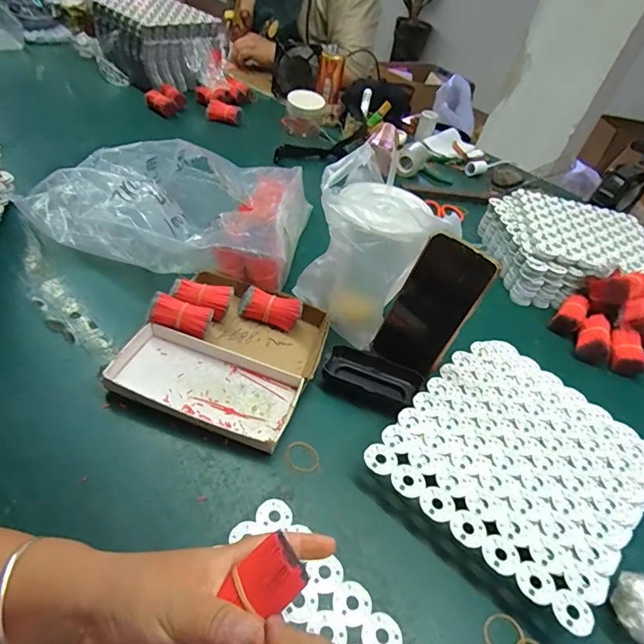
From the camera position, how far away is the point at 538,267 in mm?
674

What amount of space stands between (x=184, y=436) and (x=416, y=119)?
0.943 meters

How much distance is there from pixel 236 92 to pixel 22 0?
59.7cm

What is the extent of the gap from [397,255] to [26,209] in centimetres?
50.6

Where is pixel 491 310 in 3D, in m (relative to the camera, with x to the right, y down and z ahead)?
(0.244, -0.015, 0.661)

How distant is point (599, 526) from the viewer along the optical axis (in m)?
0.408

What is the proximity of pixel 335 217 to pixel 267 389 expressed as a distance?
0.645 ft

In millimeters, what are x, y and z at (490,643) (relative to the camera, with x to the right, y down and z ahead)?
(132, 254, 348)

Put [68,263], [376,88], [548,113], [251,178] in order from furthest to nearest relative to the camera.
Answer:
1. [548,113]
2. [376,88]
3. [251,178]
4. [68,263]

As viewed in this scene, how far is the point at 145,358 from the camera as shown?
0.471 metres

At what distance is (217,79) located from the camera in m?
1.048

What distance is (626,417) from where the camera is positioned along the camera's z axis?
55.3cm

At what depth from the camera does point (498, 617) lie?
1.192ft

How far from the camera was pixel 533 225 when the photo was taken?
2.388 ft

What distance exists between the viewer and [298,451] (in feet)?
1.429

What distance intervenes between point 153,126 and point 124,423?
2.502 feet

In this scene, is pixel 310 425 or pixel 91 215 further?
pixel 91 215

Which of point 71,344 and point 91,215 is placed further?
point 91,215

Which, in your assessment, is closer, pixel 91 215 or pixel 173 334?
pixel 173 334

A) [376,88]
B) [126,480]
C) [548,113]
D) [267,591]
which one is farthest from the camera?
[548,113]

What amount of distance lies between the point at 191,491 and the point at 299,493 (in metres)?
0.098

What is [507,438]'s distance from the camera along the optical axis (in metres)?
0.462

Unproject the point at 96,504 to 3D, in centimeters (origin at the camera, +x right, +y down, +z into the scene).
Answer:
(-19.2, 15.5, 36.0)
